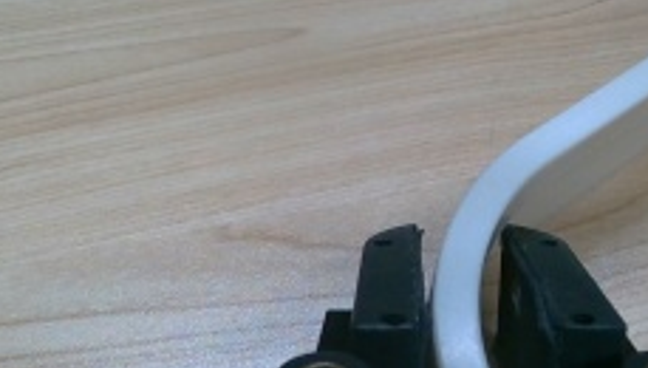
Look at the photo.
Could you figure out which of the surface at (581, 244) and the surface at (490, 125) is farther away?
I'd go with the surface at (490, 125).
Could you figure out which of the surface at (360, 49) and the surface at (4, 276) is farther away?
I'd go with the surface at (360, 49).
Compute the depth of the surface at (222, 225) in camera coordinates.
Around 128 mm.
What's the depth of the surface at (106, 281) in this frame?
It's about 123 mm away.
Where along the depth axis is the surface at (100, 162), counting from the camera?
Roughly 142 mm.
